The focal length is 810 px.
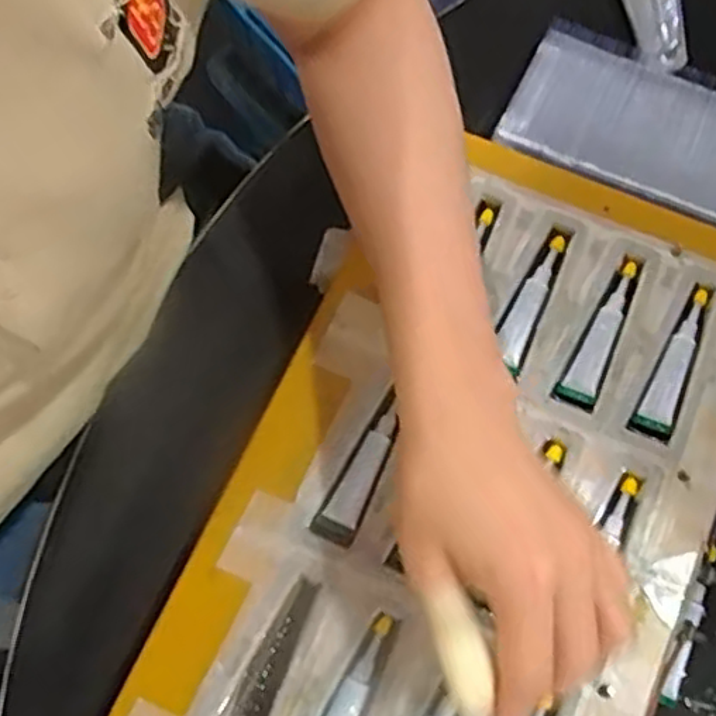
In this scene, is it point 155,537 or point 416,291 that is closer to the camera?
point 416,291

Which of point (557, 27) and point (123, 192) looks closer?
point (123, 192)

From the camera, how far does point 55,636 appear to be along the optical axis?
0.434 metres

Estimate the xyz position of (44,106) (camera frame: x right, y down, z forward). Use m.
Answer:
(-0.086, -0.069, 0.245)

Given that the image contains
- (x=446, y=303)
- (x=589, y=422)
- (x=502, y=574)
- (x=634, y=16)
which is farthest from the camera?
(x=634, y=16)

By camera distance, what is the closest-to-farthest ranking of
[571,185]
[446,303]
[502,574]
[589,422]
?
[502,574] → [446,303] → [589,422] → [571,185]

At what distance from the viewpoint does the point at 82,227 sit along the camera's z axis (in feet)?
0.906

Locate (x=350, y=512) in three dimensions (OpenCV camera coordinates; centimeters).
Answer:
(-0.3, 7.7, 40.2)

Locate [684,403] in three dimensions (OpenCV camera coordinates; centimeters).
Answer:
(16.8, 2.3, 40.0)

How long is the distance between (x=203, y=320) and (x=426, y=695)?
25.3cm

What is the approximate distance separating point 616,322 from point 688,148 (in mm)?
133

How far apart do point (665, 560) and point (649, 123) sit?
26.2 centimetres

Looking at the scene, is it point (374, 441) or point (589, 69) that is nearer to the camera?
point (374, 441)

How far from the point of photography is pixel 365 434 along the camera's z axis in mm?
413

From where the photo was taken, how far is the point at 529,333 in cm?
42.1

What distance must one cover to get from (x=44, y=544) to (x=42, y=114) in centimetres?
28.6

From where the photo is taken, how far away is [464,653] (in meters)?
0.290

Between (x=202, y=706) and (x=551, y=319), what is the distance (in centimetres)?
25.6

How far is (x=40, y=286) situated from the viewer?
27.0 cm

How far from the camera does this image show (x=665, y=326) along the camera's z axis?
41.3cm

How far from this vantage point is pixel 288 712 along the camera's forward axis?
368 millimetres

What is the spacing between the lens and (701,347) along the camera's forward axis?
16.11 inches

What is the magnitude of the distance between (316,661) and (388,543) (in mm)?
64
